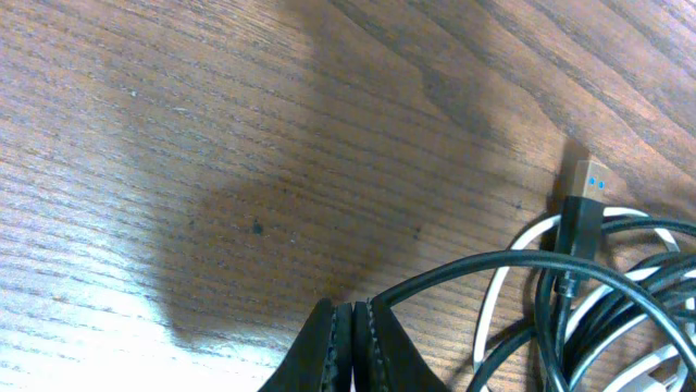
### Estimate the distance between the camera and the surface at (666,343). Roughly is fine. Reply in plain English.
The camera is separated from the surface at (666,343) by 0.15 m.

### Tell me if the surface at (224,216) is farther away than the surface at (481,272).
nope

### Give me the range from the camera to the surface at (337,201). Roughly is fine. Reply in plain English.
In this image, the depth of the surface at (337,201) is roughly 0.10 m.

### What depth would a depth sensor at the camera report for the surface at (600,77)? Roughly is fine. Reply in plain English.
The surface at (600,77) appears at a camera distance of 0.13 m.

